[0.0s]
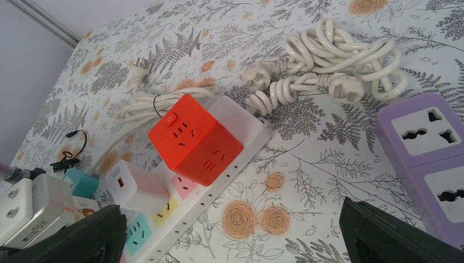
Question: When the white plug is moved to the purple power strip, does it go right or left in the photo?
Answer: right

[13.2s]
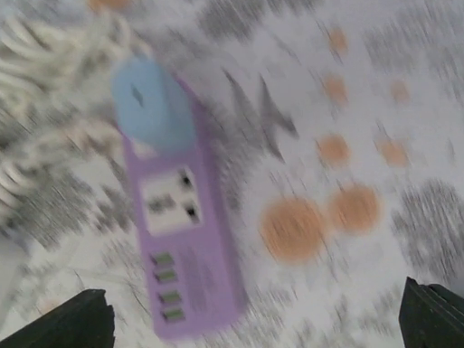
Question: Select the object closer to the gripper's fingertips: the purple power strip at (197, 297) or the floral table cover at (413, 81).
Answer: purple power strip

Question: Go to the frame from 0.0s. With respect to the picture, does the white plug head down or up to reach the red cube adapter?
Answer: up

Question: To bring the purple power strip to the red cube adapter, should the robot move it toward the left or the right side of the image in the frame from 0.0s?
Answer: left

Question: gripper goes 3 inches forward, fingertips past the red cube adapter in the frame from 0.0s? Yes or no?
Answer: no

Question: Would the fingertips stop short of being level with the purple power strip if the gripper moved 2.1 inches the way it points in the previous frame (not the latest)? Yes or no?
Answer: yes

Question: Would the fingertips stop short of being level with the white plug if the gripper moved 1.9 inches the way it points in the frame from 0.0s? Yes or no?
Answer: yes

